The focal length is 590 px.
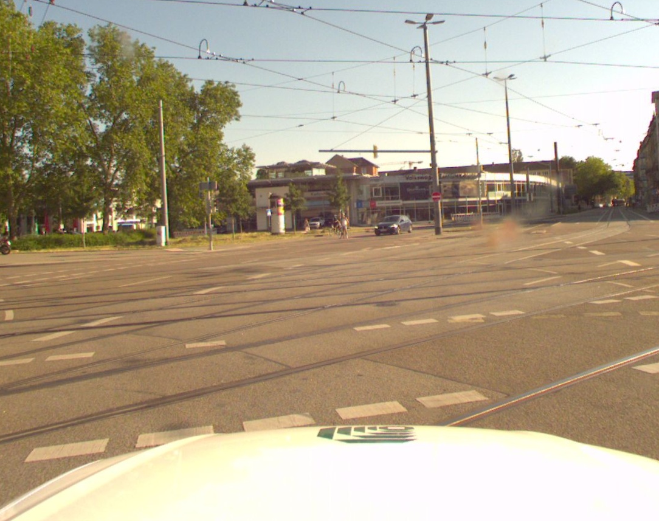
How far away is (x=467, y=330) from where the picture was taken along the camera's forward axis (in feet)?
24.9

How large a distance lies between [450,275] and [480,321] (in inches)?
233

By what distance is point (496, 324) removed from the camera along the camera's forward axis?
7.77m

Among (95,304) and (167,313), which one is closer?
(167,313)

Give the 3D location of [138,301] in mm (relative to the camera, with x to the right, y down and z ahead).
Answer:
(-3842, 794, 12391)

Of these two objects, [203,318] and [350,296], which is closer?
[203,318]

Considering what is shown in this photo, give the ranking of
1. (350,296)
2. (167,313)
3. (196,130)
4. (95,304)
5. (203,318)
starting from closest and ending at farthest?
1. (203,318)
2. (167,313)
3. (350,296)
4. (95,304)
5. (196,130)

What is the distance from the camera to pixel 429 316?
8738 mm

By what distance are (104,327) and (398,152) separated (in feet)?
101

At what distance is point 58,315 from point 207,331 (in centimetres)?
429

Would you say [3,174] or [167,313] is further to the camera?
[3,174]

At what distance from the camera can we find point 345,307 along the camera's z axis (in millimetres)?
9923

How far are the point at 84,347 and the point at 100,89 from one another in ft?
149

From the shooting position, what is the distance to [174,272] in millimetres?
19855

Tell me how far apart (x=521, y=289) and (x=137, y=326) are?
266 inches

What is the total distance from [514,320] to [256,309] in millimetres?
4477

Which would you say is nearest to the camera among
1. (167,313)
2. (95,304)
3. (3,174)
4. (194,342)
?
(194,342)

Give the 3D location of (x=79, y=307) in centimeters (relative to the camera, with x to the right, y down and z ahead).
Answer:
(-491, 88, 1210)

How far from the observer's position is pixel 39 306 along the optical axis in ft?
42.1

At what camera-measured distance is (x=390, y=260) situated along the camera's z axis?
1968 cm

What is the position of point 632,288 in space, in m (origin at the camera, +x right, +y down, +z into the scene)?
(5.40, 0.47, 10.29)

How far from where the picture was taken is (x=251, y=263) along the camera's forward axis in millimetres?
22068

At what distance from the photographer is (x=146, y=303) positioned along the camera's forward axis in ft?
39.1
